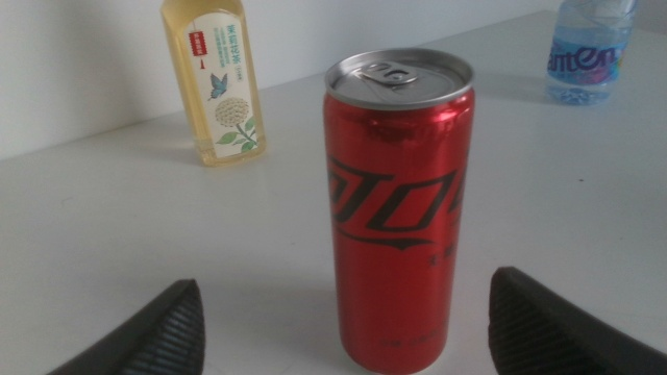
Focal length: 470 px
The image puts the spot at (35, 50) at a depth of 434mm.
From the camera's viewpoint, the farther of the spot at (472, 45) and the spot at (62, 155) is the spot at (472, 45).
The spot at (196, 256) sits 314mm from the camera.
Checking the spot at (261, 202) against the spot at (55, 169), the one with less depth is the spot at (261, 202).
